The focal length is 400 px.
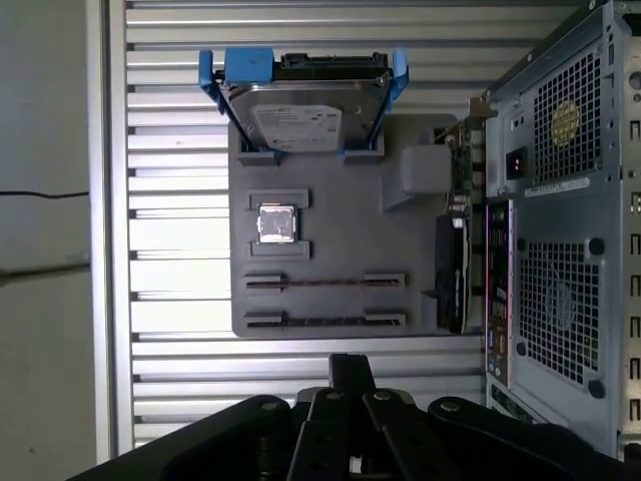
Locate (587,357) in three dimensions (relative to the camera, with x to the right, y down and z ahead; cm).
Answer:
(16.0, 6.7, 23.5)

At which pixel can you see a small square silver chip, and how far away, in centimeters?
[277, 223], 35.7 centimeters

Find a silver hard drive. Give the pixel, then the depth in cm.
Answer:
[305, 105], 24.9 cm

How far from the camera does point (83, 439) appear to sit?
119.6 cm

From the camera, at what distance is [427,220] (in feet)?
1.216

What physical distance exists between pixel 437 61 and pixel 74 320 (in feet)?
4.074

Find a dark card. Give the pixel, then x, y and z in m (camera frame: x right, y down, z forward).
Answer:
(453, 282), at (0.101, 0.029, 0.302)

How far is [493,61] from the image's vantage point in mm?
377

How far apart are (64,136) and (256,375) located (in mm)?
1138

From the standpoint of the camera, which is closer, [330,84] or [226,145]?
[330,84]

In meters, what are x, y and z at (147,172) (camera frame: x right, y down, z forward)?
(-0.165, -0.068, 0.375)

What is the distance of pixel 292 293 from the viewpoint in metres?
0.369

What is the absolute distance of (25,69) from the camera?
1155 mm

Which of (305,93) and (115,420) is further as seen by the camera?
(115,420)

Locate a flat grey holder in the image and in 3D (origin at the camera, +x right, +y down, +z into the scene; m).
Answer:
(341,225), at (0.019, -0.017, 0.369)

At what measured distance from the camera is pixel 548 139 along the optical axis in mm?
294

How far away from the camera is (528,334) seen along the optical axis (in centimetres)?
29.9

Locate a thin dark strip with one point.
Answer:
(326,284)

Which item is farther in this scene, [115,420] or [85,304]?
[85,304]

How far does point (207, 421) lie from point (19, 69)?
1473 mm

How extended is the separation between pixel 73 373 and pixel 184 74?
3.803 ft

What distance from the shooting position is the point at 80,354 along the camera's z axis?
1184 millimetres
